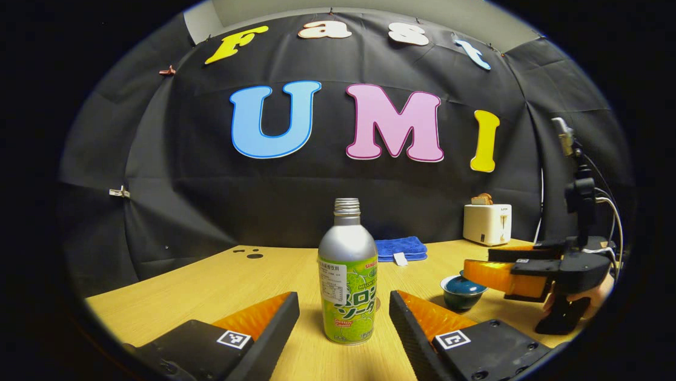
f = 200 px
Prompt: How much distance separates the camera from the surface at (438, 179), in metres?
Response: 0.584 m

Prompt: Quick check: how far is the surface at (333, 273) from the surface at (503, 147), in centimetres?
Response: 87.1 cm

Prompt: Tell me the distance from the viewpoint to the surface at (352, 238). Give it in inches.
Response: 7.1 in

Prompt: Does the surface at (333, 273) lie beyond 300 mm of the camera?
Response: No

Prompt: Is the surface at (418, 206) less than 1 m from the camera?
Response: Yes

